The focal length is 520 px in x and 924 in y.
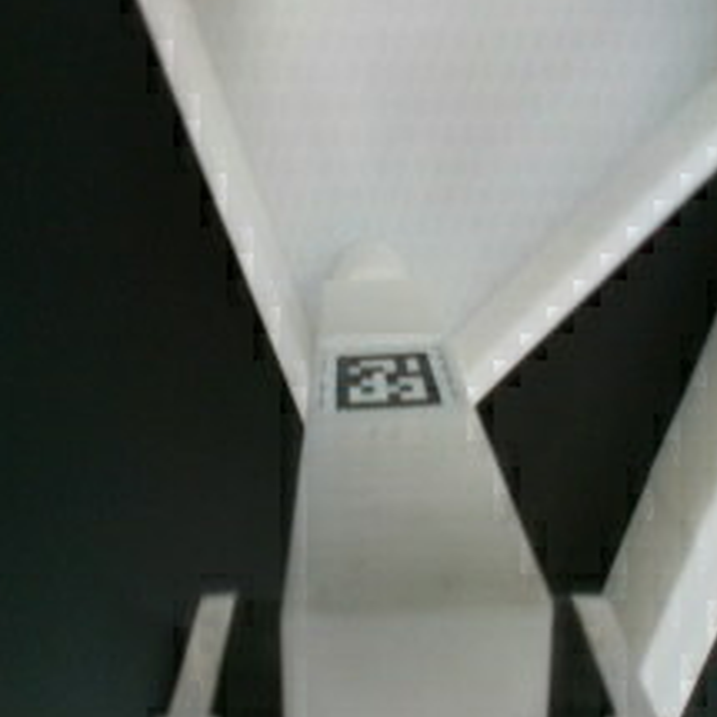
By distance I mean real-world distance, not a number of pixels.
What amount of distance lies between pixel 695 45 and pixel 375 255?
0.375 feet

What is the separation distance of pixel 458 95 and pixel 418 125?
0.047 ft

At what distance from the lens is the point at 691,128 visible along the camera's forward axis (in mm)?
171

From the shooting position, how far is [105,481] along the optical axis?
0.659 ft

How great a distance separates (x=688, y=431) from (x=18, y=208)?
9.53 inches

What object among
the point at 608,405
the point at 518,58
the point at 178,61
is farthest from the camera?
the point at 608,405

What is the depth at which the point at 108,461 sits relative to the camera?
19.9cm

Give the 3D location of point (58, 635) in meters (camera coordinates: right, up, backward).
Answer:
(-0.120, -0.062, -0.213)

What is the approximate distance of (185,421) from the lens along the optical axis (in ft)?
0.646

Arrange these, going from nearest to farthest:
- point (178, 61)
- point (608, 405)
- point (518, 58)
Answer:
1. point (178, 61)
2. point (518, 58)
3. point (608, 405)

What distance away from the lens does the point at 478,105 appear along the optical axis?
0.178m

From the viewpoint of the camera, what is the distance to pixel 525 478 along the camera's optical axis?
0.203m

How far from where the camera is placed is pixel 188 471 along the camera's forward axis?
0.658 ft

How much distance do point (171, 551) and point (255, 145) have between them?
0.095 m

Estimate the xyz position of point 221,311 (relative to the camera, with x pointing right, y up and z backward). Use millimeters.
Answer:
(-49, 9, -190)

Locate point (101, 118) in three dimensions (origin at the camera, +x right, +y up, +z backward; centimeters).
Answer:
(-8.6, 4.5, -17.7)

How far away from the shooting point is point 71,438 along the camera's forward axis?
198 mm

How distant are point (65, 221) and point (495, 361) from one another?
147 mm

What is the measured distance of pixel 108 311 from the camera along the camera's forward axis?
7.44 inches

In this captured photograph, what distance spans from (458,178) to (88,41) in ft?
0.410

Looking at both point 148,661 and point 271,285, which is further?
point 148,661

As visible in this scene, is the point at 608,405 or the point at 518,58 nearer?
the point at 518,58

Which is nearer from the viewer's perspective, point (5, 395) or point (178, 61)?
point (178, 61)
